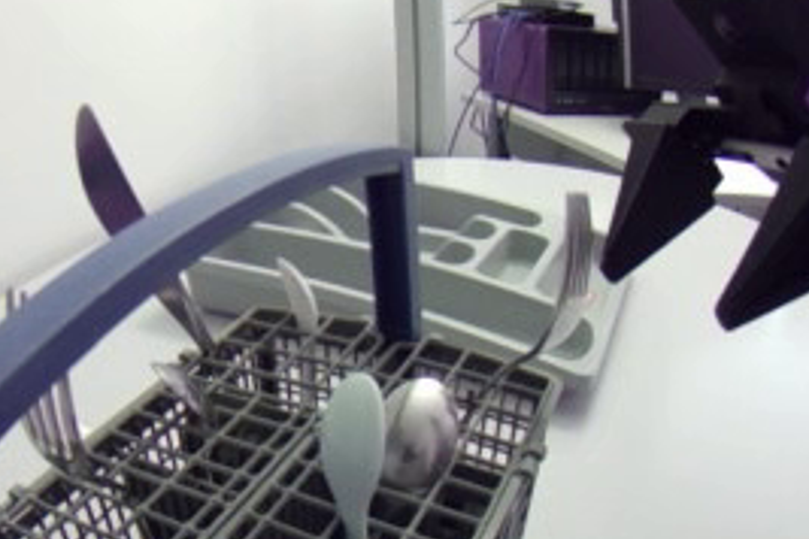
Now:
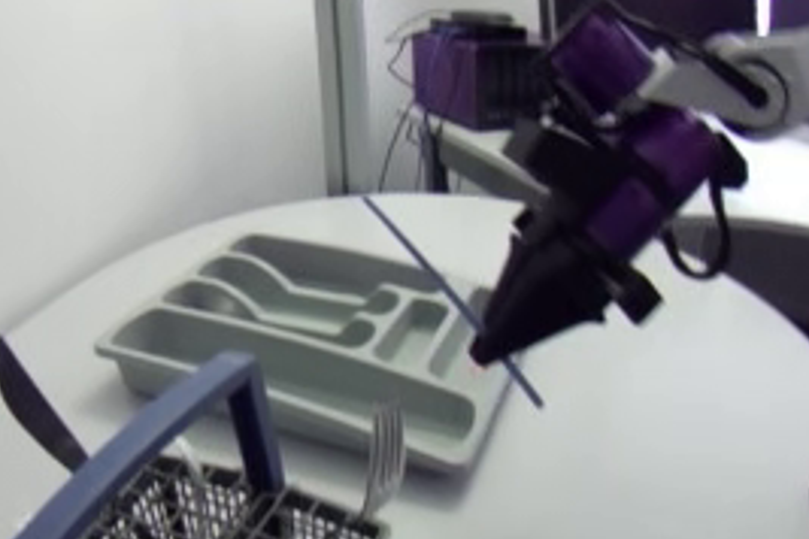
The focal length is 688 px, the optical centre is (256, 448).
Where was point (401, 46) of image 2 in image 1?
[469, 28]
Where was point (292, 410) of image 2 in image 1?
hidden
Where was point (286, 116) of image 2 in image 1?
[353, 86]
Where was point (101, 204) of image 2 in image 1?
[166, 142]
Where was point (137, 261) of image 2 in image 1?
hidden
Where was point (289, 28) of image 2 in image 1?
out of view
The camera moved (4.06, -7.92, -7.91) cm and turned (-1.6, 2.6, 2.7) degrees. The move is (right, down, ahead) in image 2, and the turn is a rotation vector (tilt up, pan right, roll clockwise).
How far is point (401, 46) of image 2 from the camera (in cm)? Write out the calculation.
Same point in image 1: (469, 28)
Lens distortion: too large to triangulate
Depth by eye ≈ 146.3 cm
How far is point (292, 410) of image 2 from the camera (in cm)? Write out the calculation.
Same point in image 1: hidden, so can't triangulate
Depth by eye ≈ 54.8 cm
